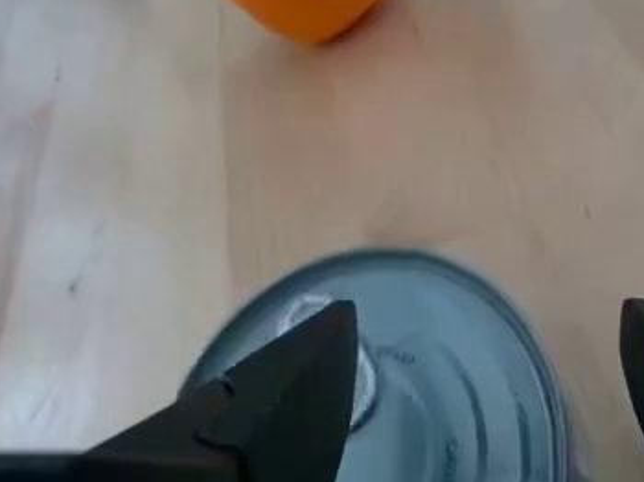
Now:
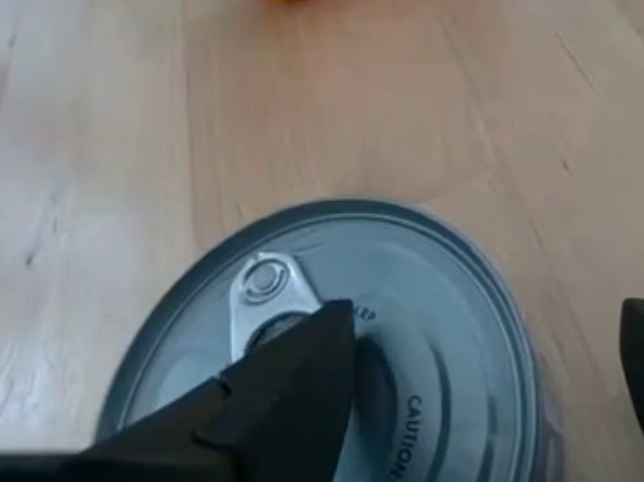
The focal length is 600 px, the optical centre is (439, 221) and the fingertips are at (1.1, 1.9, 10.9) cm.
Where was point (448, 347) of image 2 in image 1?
[483, 391]
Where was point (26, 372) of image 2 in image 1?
[71, 395]
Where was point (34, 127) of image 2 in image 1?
[78, 161]
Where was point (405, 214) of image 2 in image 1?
[437, 263]
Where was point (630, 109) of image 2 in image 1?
out of view
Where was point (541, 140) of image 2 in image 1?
[563, 187]
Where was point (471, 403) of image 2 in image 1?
[506, 446]
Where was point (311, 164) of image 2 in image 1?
[344, 207]
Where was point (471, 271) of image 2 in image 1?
[499, 313]
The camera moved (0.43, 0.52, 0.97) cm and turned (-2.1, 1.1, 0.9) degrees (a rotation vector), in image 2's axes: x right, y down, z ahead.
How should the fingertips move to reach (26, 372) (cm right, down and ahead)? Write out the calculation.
Same point in image 1: (71, 395)
Lens distortion: small
Corrected for the turn = (71, 395) rotated by (2.1, -1.1, -0.9) degrees = (61, 379)
Shift in x = 61 − 26 = 35 px
Pixels from centre = 61 − 439 = -378 px
Depth = (focal length × move right − pixels from centre × move ahead) ÷ shift = (600 × 0.43 − (-378) × 0.97) ÷ 35 = (258 − (-366.66)) ÷ 35 = 624.66 ÷ 35 = 17.8 cm
Right of the camera ≈ -12.4 cm
Down from the camera ≈ 4.6 cm
From the fingertips = (right, down, depth) − fingertips = (-12.4, 4.6, 17.8) − (1.1, 1.9, 10.9) = (-13.5, 2.7, 6.9) cm
Between the fingers? no
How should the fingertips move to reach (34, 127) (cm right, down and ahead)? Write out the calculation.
Same point in image 1: (78, 161)
Lens distortion: small
Corrected for the turn = (78, 161) rotated by (2.1, -1.1, -0.9) degrees = (59, 144)
Shift in x = 59 − 34 = 25 px
Pixels from centre = 59 − 439 = -380 px
Depth = (focal length × move right − pixels from centre × move ahead) ÷ shift = (600 × 0.43 − (-380) × 0.97) ÷ 25 = (258 − (-368.6)) ÷ 25 = 626.6 ÷ 25 = 25.1 cm
Right of the camera ≈ -17.1 cm
Down from the camera ≈ -4.0 cm
From the fingertips = (right, down, depth) − fingertips = (-17.1, -4.0, 25.1) − (1.1, 1.9, 10.9) = (-18.2, -5.9, 14.2) cm
Between the fingers? no
